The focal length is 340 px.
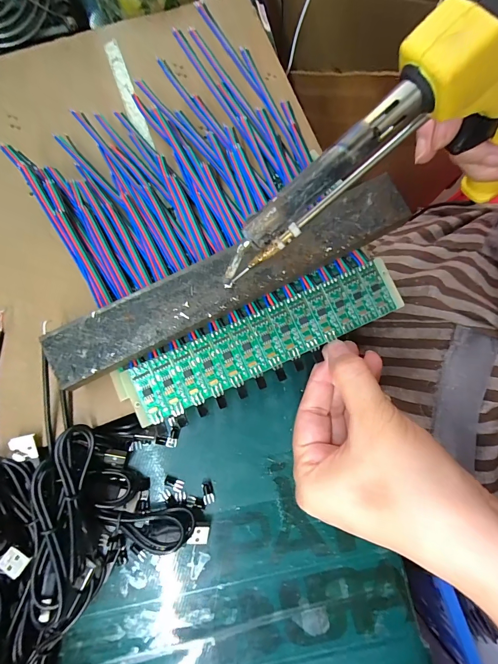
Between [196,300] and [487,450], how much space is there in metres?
0.215

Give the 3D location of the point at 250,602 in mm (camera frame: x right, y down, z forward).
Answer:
(1, 159, 197)

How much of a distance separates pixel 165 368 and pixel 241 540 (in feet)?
0.378

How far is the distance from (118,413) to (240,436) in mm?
76

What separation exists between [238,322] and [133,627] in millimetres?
186

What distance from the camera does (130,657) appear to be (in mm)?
189

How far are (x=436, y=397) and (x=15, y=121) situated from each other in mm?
347

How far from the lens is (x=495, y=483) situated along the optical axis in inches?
8.93

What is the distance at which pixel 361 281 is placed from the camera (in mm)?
201

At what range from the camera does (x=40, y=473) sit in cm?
17.7

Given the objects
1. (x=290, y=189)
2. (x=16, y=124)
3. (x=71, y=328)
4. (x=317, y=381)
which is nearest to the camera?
(x=290, y=189)

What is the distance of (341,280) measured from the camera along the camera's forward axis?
201 mm

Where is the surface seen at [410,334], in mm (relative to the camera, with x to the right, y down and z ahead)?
(132, 2, 275)

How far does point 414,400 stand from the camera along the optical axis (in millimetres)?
256

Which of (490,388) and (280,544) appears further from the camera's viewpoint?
(490,388)

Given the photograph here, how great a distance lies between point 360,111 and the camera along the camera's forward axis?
56.5cm

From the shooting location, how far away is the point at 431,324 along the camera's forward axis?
264mm

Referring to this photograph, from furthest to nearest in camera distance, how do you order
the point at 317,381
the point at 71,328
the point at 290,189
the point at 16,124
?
the point at 16,124, the point at 317,381, the point at 71,328, the point at 290,189

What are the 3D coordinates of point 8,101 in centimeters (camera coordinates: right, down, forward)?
(-15.9, -15.2, 22.1)

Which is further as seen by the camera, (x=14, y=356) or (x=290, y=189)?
(x=14, y=356)

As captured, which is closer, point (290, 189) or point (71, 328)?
point (290, 189)

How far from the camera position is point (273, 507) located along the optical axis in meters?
0.208

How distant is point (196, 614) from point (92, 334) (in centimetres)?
17.2
